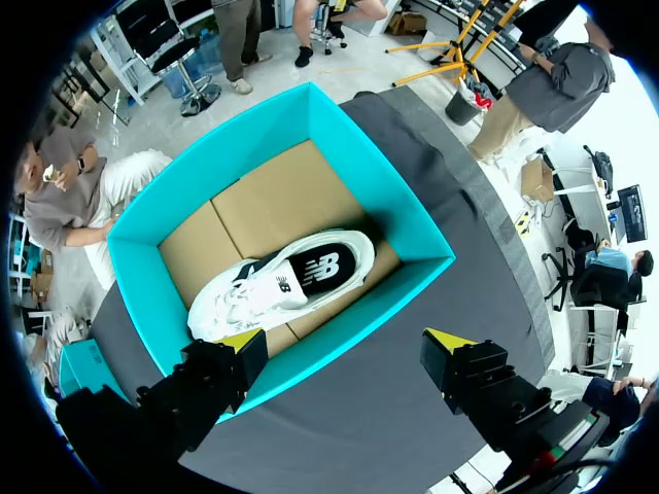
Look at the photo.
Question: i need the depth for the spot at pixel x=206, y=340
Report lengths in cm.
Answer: 23.8 centimeters

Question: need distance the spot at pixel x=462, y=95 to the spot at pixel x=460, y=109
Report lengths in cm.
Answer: 14.4 centimeters

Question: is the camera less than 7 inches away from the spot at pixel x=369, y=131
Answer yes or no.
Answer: no

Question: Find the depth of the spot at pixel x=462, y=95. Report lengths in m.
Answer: 1.059 meters

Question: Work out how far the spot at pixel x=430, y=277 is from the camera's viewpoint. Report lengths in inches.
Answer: 8.6 inches

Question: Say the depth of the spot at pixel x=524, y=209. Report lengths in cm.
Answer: 138.5 centimeters

